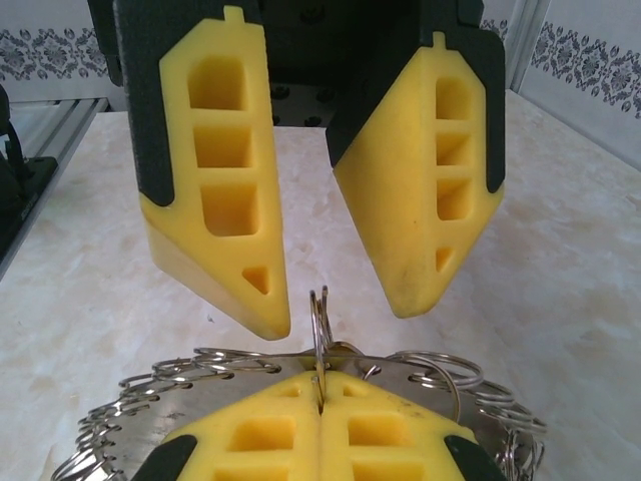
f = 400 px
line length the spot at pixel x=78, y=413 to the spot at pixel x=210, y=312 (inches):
4.2
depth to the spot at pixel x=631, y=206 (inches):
17.0
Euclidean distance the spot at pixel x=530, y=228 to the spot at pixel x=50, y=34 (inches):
27.6
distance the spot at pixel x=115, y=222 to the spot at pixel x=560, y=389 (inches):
16.1
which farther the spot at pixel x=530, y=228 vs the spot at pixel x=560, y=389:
spot at pixel x=530, y=228
